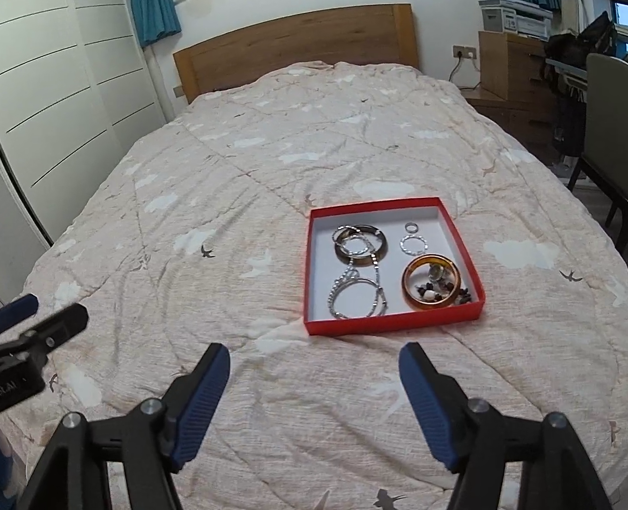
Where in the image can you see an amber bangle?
(433, 288)

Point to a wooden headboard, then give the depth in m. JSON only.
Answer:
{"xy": [294, 47], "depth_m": 1.510}

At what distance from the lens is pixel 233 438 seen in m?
0.25

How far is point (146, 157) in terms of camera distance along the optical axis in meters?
1.05

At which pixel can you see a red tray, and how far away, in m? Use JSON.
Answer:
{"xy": [393, 265], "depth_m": 0.392}

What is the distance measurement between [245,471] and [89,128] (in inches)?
68.35

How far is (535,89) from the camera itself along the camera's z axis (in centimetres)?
114.5

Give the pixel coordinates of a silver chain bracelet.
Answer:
[358,299]

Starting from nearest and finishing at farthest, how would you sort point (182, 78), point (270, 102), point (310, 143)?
point (310, 143) < point (270, 102) < point (182, 78)

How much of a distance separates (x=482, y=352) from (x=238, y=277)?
33.6 cm

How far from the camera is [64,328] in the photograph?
124 mm

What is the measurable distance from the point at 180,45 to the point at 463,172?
2.06 metres

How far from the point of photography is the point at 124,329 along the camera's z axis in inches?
15.69

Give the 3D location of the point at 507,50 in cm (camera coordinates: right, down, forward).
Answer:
(104.7, -113.7, 106.8)

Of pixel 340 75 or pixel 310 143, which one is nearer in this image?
pixel 310 143

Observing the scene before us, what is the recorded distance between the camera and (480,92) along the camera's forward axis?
1448 mm

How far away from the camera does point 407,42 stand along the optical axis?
1412mm

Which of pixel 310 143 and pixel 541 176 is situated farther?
pixel 310 143

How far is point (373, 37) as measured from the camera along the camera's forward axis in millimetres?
1426

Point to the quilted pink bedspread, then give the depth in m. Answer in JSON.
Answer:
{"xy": [231, 213], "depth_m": 0.553}

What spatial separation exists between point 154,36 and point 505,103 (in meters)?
2.29

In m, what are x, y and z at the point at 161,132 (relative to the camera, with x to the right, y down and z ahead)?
(-0.772, -0.630, 1.273)
